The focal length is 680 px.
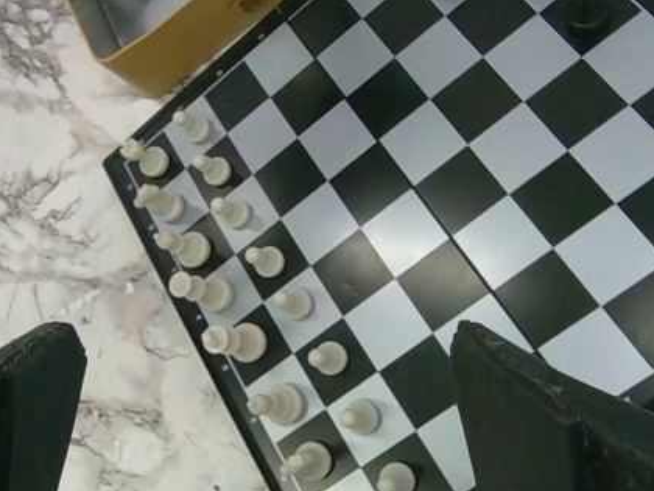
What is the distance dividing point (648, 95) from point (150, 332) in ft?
0.932

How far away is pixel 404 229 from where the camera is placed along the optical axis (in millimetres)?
329

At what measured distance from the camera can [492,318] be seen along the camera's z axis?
30.5cm

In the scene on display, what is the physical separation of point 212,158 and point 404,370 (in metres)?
0.160

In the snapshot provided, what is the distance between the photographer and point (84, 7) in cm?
42.2

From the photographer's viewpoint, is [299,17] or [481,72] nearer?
[481,72]

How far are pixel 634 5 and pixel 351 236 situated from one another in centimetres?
16.5

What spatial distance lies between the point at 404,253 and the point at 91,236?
0.692ft

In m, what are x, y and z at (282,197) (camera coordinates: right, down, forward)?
(-0.024, -0.025, 0.358)

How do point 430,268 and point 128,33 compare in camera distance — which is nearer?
point 430,268

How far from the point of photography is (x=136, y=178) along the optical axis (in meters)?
0.398

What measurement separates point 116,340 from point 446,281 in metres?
0.204

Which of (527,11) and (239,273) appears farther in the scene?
(239,273)

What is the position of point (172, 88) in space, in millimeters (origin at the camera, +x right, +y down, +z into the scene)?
(-98, -99, 423)

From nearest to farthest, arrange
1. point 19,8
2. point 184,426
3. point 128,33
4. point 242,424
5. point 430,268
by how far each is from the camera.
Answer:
point 430,268 < point 242,424 < point 184,426 < point 128,33 < point 19,8

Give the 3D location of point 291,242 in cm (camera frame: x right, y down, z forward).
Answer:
(-1.8, -0.1, 35.0)

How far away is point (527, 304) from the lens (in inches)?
11.85

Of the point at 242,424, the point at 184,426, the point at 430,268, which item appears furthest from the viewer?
the point at 184,426

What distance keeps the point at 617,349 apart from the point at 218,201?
19.7 cm

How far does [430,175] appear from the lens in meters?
0.330

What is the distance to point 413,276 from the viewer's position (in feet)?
1.058

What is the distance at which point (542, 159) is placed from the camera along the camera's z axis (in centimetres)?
31.1

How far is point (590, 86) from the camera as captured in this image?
310 millimetres
